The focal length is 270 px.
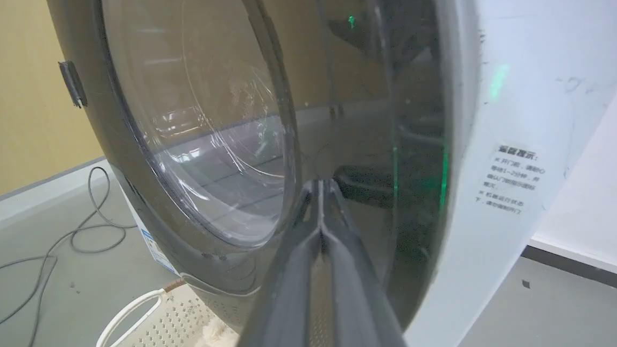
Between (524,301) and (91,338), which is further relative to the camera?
(524,301)

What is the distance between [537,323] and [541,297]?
89mm

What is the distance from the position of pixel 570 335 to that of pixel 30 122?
1.552 m

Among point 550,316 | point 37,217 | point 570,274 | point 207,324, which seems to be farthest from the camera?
point 37,217

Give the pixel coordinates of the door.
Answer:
(360, 115)

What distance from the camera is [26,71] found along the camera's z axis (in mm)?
748

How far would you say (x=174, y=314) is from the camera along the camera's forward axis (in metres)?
0.461

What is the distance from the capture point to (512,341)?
0.532 metres

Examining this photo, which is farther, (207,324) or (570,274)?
(570,274)

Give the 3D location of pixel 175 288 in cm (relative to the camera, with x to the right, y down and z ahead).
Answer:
(-22.9, 19.8, 45.8)

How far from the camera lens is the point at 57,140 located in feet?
2.883

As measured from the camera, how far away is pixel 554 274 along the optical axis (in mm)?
678

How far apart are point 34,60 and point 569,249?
62.40 inches

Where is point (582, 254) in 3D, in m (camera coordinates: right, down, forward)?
(0.714, 0.211, 0.637)

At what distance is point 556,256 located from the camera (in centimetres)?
67.1

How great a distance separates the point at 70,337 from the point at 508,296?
0.975m

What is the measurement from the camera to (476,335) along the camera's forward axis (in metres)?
0.544

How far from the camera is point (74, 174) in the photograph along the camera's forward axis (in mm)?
956
